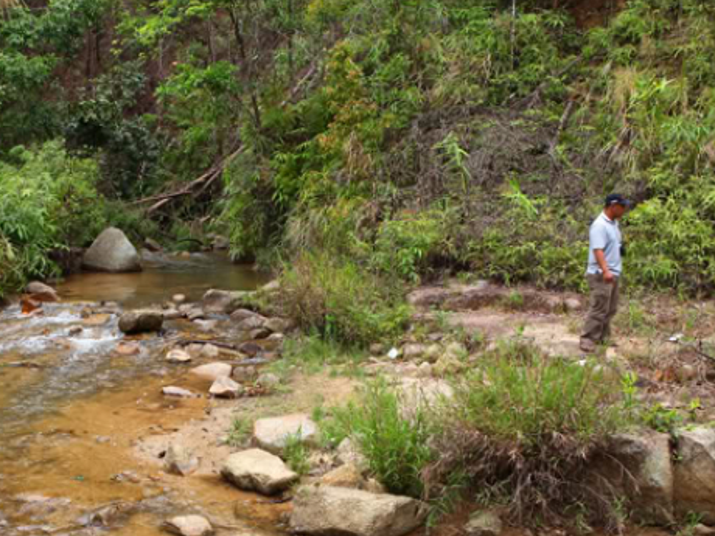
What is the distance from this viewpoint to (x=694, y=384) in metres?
5.86

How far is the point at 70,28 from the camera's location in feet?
52.3

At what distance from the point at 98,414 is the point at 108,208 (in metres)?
9.77

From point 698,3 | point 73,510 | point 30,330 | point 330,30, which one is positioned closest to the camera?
point 73,510

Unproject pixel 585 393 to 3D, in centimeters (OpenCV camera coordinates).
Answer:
(146, 82, 492)

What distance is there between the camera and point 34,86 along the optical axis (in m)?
15.8

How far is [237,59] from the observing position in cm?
1618

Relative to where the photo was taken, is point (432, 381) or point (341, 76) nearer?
point (432, 381)

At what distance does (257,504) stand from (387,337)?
3347mm

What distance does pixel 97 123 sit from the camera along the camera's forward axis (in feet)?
56.7

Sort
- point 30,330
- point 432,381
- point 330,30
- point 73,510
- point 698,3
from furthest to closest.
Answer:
point 330,30, point 698,3, point 30,330, point 432,381, point 73,510

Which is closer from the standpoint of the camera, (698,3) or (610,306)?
(610,306)

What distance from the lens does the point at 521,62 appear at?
41.2 feet

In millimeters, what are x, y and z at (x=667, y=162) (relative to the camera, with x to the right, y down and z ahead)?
(3770, -1283, 9590)

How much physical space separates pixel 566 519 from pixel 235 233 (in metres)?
9.97

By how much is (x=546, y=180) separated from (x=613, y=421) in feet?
19.7

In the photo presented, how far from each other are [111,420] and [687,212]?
6633 mm

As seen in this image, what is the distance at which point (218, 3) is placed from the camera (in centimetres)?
1276

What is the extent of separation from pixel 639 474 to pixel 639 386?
1.17m

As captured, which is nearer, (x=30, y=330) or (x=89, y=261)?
(x=30, y=330)

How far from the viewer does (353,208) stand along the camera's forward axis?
10.6 meters

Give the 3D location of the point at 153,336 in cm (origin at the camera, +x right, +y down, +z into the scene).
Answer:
(-264, 88, 927)

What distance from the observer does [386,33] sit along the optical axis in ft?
41.1
